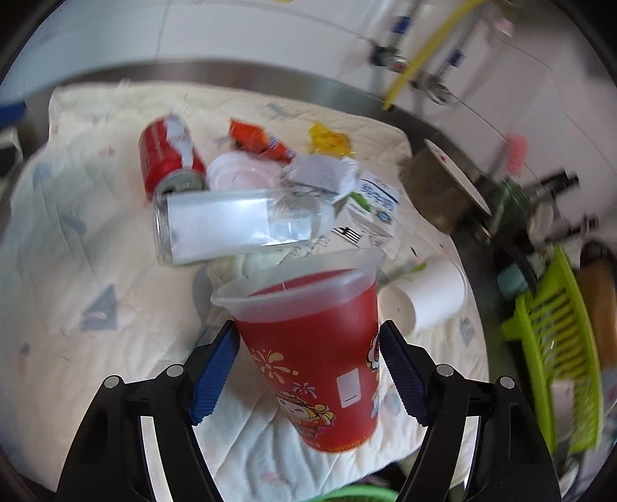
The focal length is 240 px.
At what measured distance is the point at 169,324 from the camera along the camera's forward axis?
0.155m

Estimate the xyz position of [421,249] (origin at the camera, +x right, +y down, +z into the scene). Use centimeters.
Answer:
(16.7, -1.9, 32.0)

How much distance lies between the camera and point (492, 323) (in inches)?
12.43

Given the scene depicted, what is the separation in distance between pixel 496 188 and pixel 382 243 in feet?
1.344

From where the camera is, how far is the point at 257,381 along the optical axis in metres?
0.157

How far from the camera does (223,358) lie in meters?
0.089

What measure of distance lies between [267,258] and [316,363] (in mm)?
145

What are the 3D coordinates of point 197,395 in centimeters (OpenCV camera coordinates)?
(-3.6, 4.3, 6.3)

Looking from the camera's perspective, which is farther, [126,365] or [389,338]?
[126,365]

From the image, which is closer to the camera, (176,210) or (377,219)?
(176,210)

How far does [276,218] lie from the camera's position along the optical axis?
0.219m

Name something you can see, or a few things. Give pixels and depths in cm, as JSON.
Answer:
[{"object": "red plastic cup", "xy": [312, 355], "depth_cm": 8.6}]

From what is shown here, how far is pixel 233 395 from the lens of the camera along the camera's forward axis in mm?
144

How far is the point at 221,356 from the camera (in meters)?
0.087

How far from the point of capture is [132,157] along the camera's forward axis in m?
0.225

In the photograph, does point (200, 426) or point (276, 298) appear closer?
point (276, 298)

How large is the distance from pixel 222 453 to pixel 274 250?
0.182m

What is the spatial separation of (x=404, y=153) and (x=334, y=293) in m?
0.518
